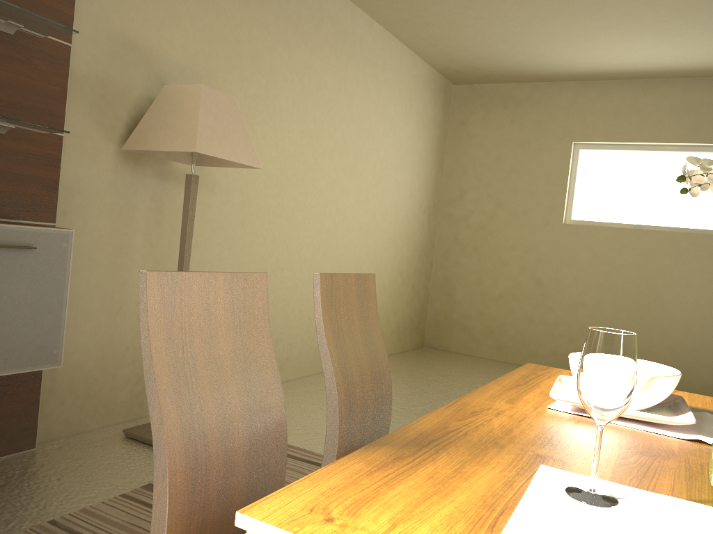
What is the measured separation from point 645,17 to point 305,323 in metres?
3.42

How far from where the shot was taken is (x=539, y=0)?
447 cm

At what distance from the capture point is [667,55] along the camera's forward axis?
5.32m

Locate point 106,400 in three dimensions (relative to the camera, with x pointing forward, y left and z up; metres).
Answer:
(3.22, 1.30, -0.70)

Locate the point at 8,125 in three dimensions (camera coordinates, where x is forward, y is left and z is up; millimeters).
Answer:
(2492, 1406, 572)

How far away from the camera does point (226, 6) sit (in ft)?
12.0

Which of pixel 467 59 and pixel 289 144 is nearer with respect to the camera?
pixel 289 144

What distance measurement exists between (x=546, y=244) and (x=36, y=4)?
515cm

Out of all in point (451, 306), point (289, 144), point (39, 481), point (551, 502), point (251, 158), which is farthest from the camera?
point (451, 306)

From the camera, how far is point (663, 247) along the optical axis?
5914 millimetres

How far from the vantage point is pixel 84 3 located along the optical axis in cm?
285

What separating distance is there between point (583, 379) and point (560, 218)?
5.86 m

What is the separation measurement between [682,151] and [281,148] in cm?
403

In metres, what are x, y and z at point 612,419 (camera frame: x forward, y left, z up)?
(0.83, -0.34, -0.20)

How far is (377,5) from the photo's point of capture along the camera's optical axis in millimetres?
4900

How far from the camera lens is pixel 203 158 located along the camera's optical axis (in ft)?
11.2

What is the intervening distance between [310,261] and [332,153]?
2.87 ft

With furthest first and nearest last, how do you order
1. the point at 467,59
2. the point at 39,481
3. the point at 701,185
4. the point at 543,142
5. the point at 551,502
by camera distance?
the point at 543,142 → the point at 467,59 → the point at 39,481 → the point at 701,185 → the point at 551,502

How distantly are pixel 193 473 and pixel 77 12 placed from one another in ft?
8.24

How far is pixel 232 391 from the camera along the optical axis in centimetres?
123

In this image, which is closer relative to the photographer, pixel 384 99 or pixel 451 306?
pixel 384 99

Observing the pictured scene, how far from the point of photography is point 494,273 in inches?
264

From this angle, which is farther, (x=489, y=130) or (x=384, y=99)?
(x=489, y=130)
